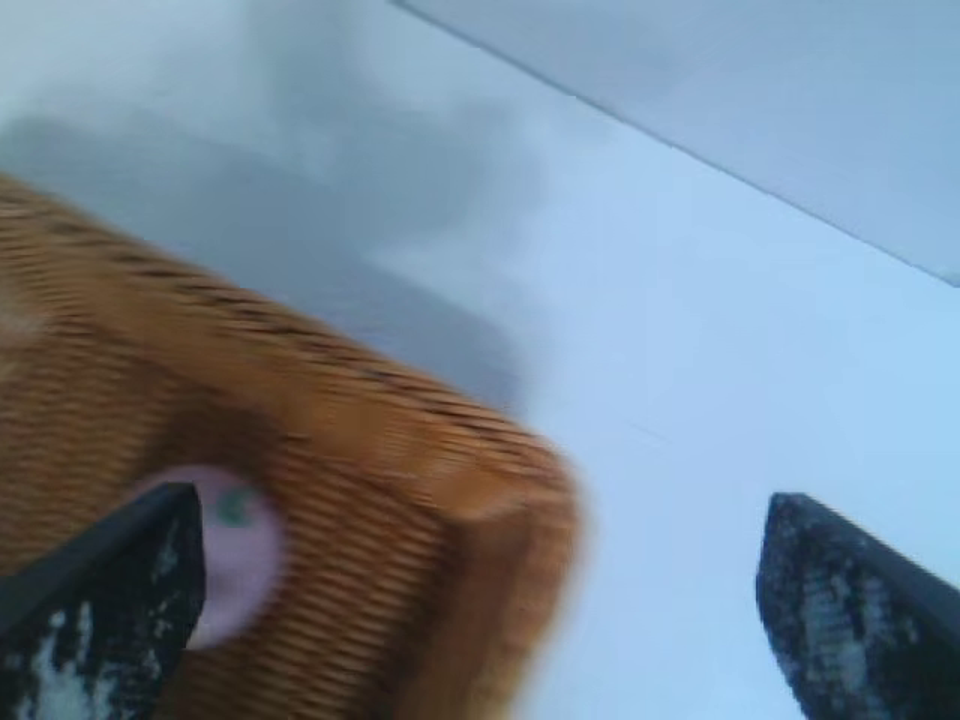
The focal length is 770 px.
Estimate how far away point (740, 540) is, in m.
0.32
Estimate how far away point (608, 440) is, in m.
0.32
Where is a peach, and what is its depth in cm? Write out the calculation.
Location: (239, 555)
Edges: (191, 465), (248, 625)
Apparent span = √((248 - 191)² + (625 - 465)²) = 170 px
Physical span ≈ 6.8 cm
Distance = focal length · physical span / apparent span = 770 · 6.8 / 170 = 30.8 cm
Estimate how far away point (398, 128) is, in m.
0.35
